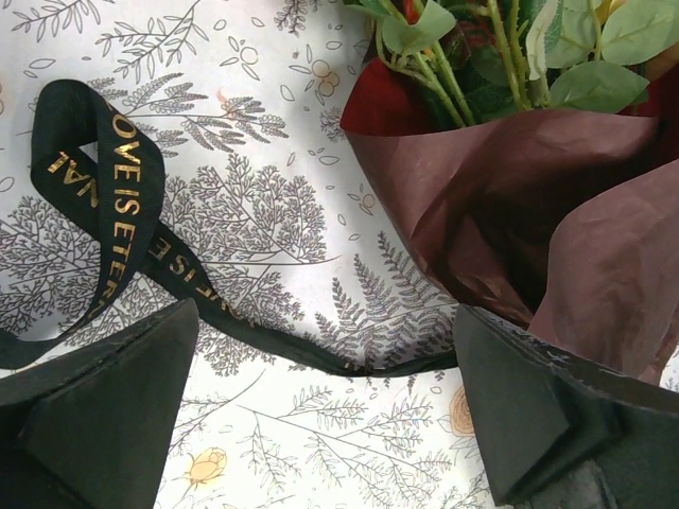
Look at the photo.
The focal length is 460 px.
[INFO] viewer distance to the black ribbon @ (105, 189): 17.9 cm.
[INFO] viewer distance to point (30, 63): 17.6 cm.
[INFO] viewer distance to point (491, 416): 11.5 cm.
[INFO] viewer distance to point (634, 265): 22.3 cm.
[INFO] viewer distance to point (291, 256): 23.4 cm.
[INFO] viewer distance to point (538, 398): 9.0 cm.
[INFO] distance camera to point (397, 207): 19.9 cm.
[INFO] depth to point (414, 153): 18.2 cm.
